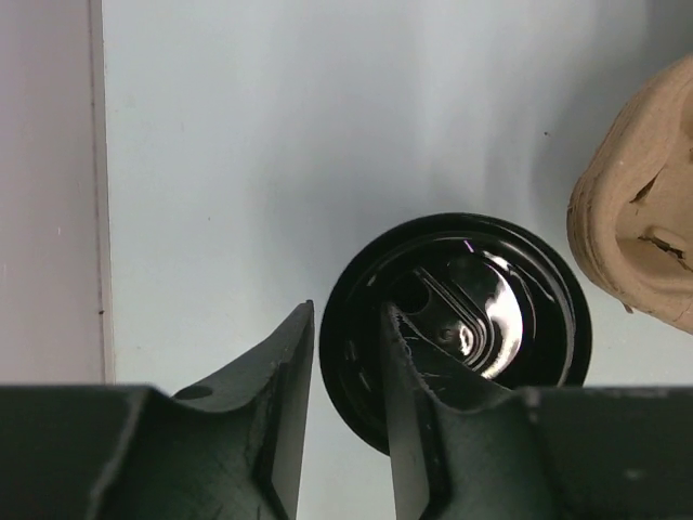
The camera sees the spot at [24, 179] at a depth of 245 millimeters.
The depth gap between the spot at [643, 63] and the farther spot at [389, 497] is 40 millimeters.
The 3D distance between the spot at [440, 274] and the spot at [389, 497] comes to 171 millimeters.
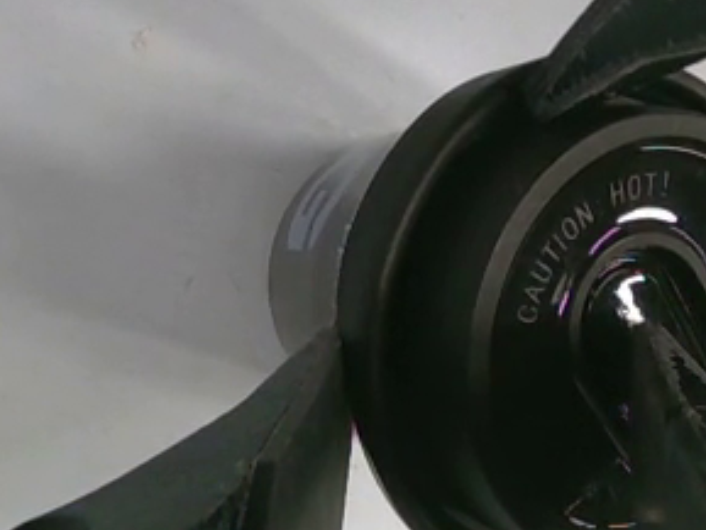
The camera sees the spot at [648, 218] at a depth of 140 millimeters.
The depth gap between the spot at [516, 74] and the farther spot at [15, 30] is 66 millimeters.
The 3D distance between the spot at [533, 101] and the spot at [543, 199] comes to 17 millimeters.
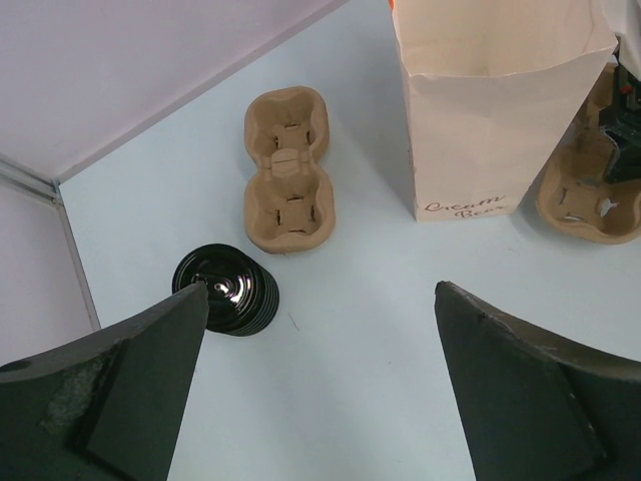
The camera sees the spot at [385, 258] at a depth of 474 millimeters.
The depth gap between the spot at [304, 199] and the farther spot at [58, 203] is 134 millimeters.
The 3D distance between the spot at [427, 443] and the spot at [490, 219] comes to 259 millimeters.
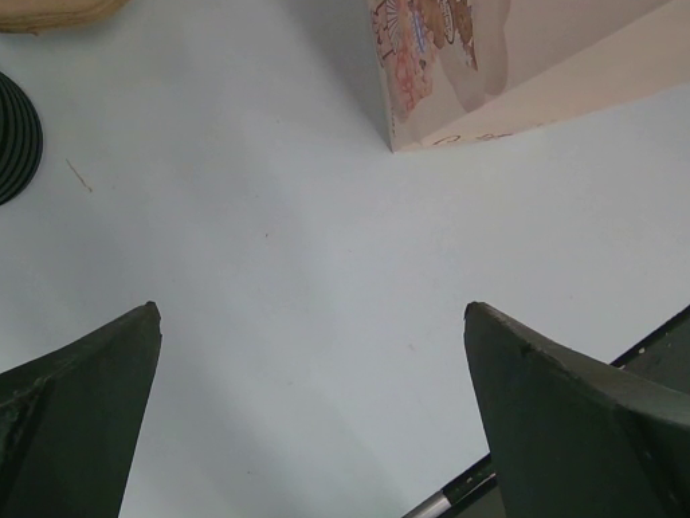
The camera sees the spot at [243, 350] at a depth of 346 millimeters.
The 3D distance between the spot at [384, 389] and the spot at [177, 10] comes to 284 millimeters.
